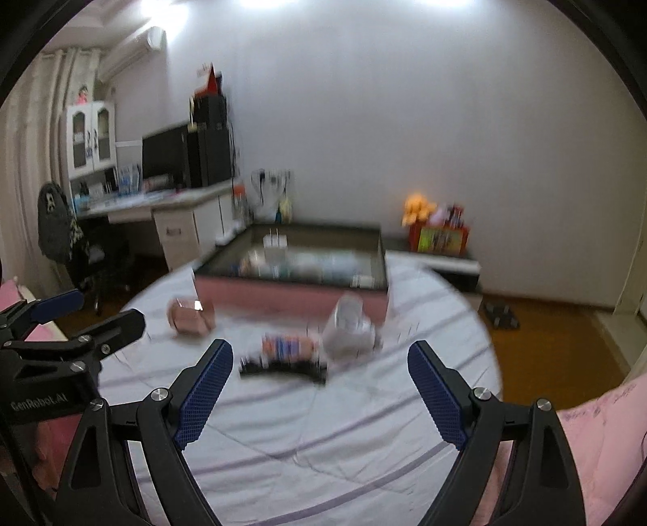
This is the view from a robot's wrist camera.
Of the jar at (190, 316) and the point at (435, 223), the more remote from the camera is the point at (435, 223).
The distance between the lens and the point at (432, 168) is 1237 mm.
The z-distance from the camera to the point at (328, 67) is 1057 mm.
Measured point to point, the jar at (190, 316) and the point at (328, 67) are 1493 mm apart.
Of the two, the point at (354, 64) and the point at (346, 351), the farther is the point at (354, 64).
From the camera's viewpoint, the farther of the point at (445, 168) and the point at (335, 455) is the point at (445, 168).
Taking depth into account, the point at (435, 223) and the point at (335, 455) are 1271 mm apart.
